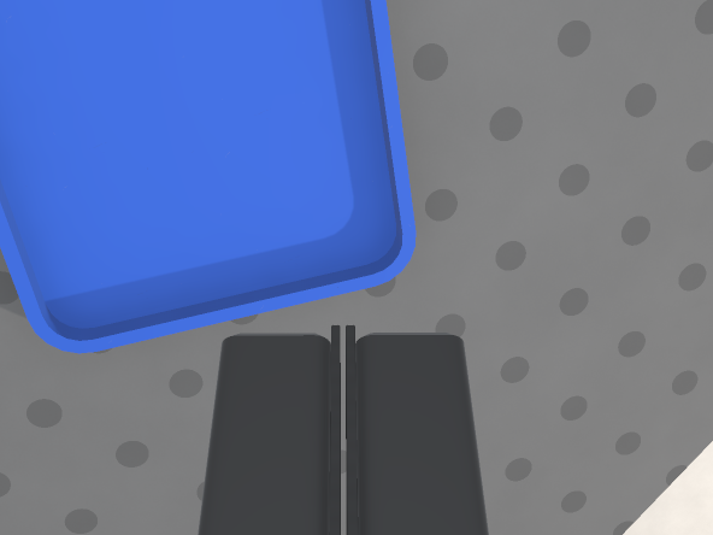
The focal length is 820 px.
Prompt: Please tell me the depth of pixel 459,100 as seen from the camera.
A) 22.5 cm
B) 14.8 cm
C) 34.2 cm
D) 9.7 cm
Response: C

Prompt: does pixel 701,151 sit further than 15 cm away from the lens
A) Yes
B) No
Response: A

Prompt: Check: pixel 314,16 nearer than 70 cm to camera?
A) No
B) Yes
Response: B

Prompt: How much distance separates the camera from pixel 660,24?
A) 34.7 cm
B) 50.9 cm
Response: A

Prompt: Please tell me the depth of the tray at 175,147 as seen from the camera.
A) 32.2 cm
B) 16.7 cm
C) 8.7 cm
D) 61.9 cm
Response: A

